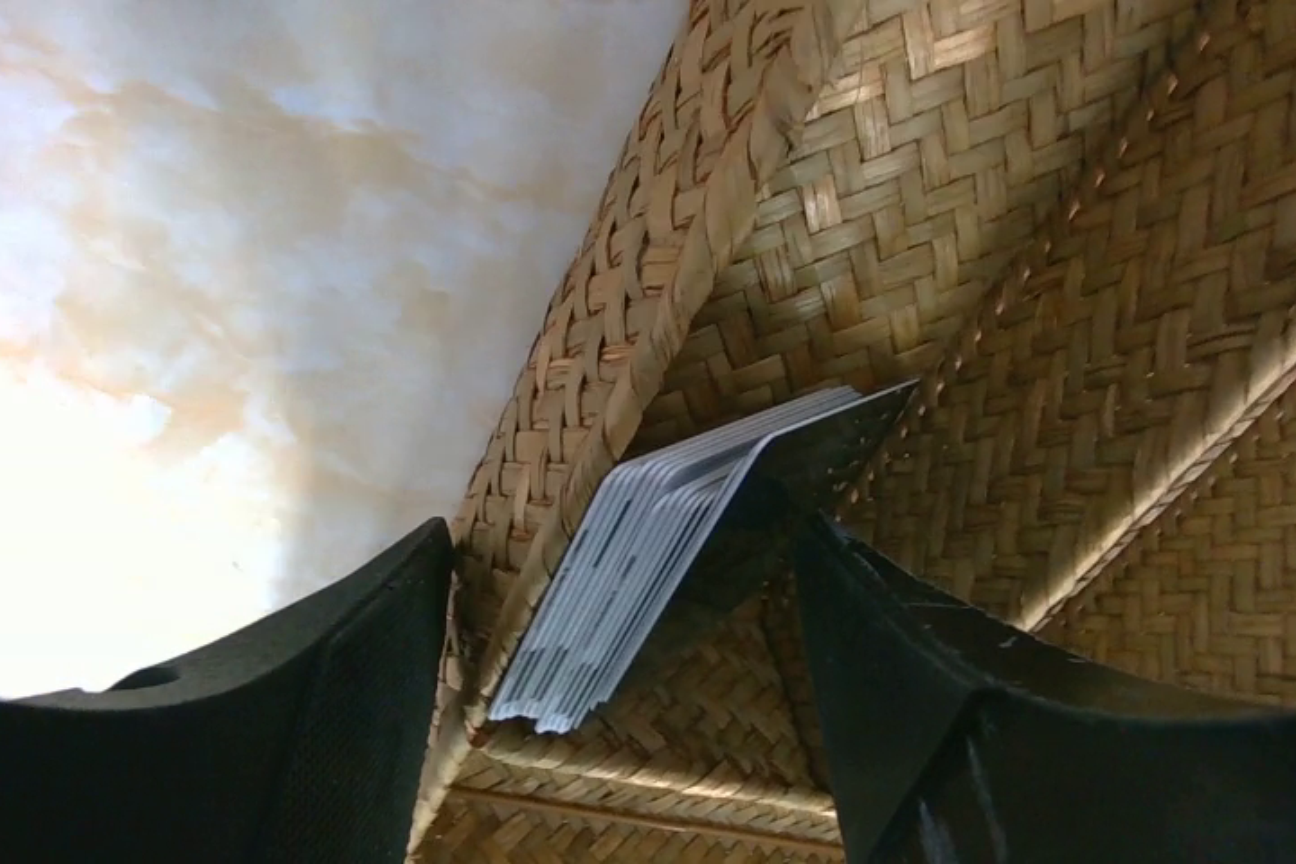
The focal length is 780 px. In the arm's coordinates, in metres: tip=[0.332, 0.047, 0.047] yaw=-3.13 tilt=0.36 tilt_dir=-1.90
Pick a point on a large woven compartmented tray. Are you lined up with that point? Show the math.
Large woven compartmented tray: at (1017, 202)
Going straight down, the gripper lands at: (630, 532)
Error right in the picture ≈ 0.076 m
Error up in the picture ≈ 0.056 m
Picture right, in the arm's axes = (cos(yaw), sin(yaw)) = (cos(-3.13), sin(-3.13)) = (-1.000, -0.012)
Picture up, in the arm's axes = (-sin(yaw), cos(yaw)) = (0.012, -1.000)
Move = error right × picture right + error up × picture up = 0.076 × (-1.000, -0.012) + 0.056 × (0.012, -1.000) = (-0.075, -0.057) m
Goal = tip + move = (0.332, 0.047) + (-0.075, -0.057) = (0.257, -0.010) m
Length of the move = √((-0.075)² + (-0.057)²) = 0.094 m
Lined up (within 0.02 m)? 0.094 ≥ 0.02, so no
